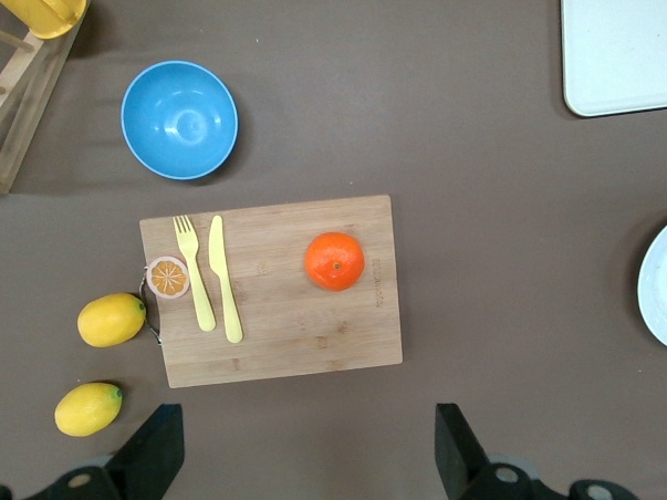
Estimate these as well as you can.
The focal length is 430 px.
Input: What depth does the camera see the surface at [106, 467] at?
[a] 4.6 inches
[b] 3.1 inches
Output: [a] 4.6 inches
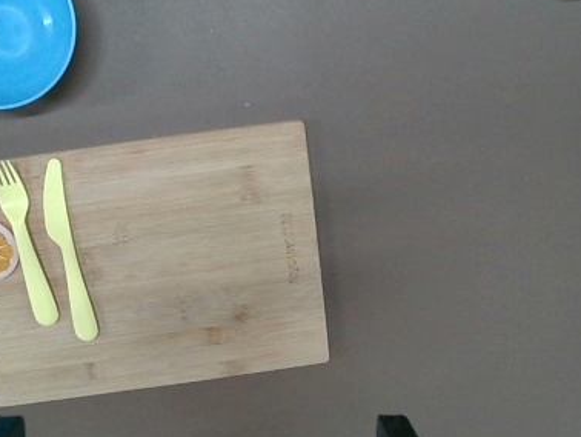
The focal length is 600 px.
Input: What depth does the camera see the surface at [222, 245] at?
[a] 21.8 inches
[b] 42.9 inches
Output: [a] 21.8 inches
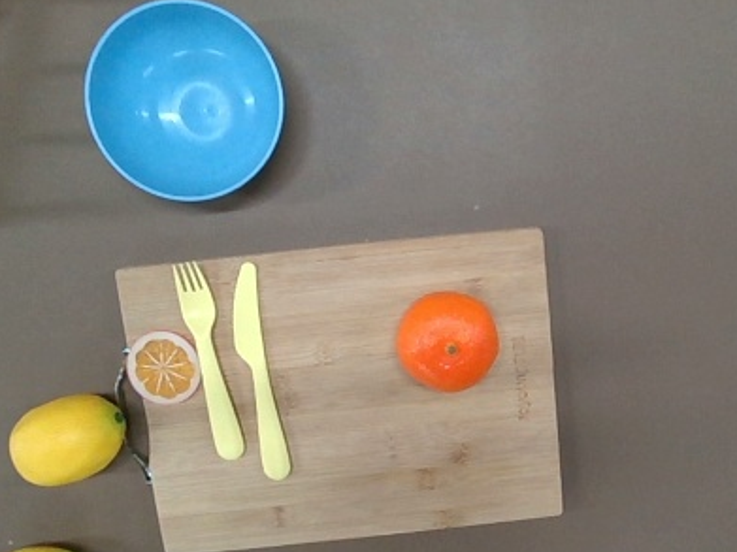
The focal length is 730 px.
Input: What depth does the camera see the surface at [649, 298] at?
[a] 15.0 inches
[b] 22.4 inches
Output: [b] 22.4 inches
